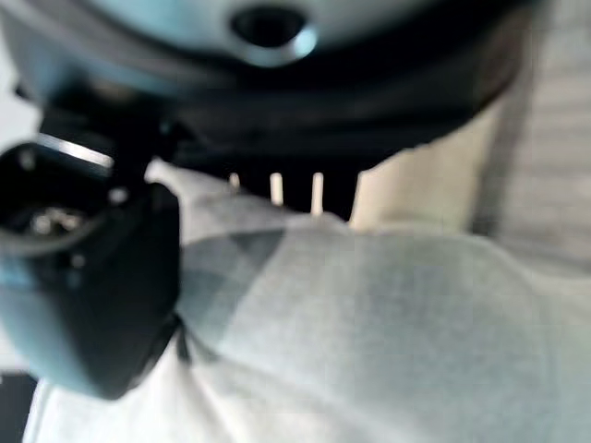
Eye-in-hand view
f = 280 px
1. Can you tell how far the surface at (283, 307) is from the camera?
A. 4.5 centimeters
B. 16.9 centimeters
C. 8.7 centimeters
C. 8.7 centimeters
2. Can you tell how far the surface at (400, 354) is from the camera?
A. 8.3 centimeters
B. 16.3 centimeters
A. 8.3 centimeters
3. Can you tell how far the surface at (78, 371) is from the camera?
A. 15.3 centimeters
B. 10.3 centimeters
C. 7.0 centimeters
C. 7.0 centimeters
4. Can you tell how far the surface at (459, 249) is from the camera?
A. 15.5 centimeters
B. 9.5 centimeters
B. 9.5 centimeters
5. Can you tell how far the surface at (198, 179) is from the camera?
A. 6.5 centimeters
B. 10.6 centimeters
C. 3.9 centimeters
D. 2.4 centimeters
B. 10.6 centimeters
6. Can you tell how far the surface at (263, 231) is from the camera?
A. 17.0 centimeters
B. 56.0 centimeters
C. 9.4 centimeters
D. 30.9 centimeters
C. 9.4 centimeters
